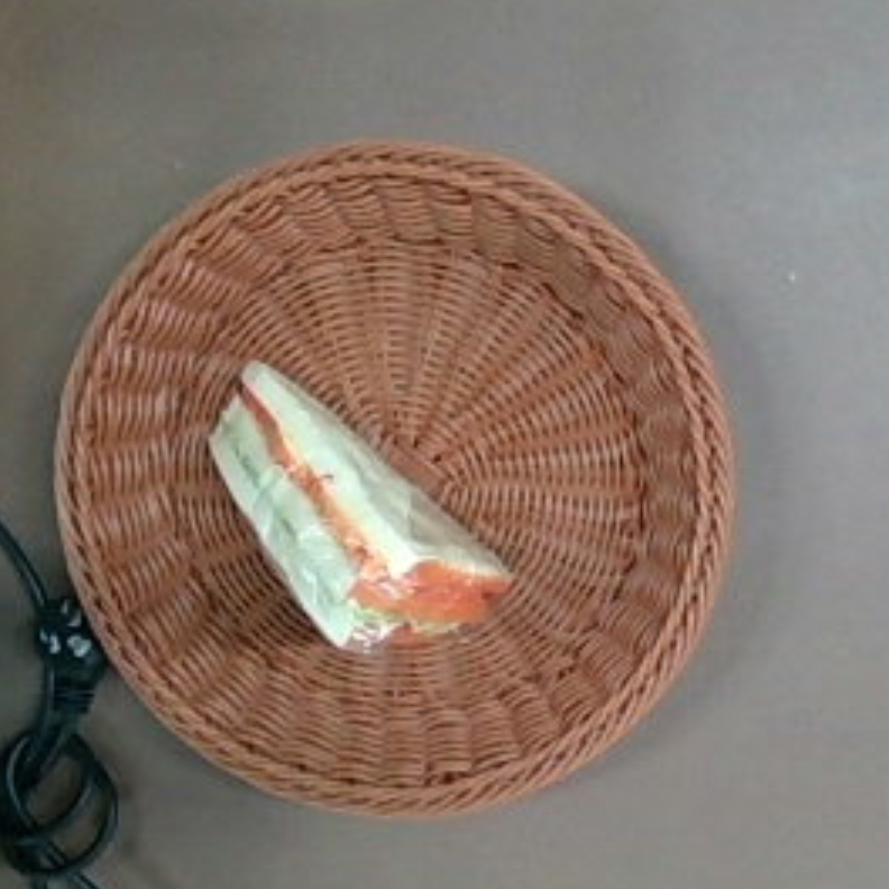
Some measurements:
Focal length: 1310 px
width of the reddish-brown woven basket (centimetres)? Just the number. 28.8
Depth estimate for the reddish-brown woven basket, please. Use centimetres. Just the number. 58.8
